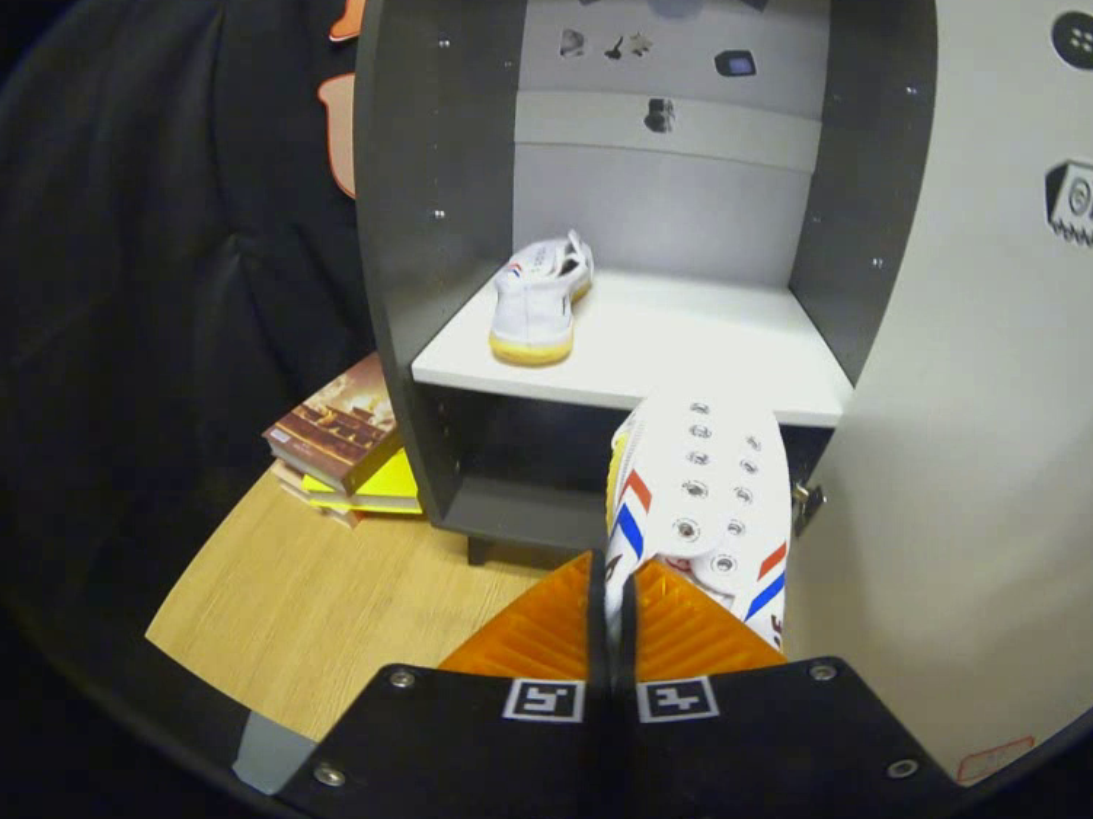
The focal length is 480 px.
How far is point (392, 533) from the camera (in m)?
0.543
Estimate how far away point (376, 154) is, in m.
0.259
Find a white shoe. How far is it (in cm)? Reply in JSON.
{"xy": [546, 278], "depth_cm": 43.2}
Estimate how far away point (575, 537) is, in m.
0.455
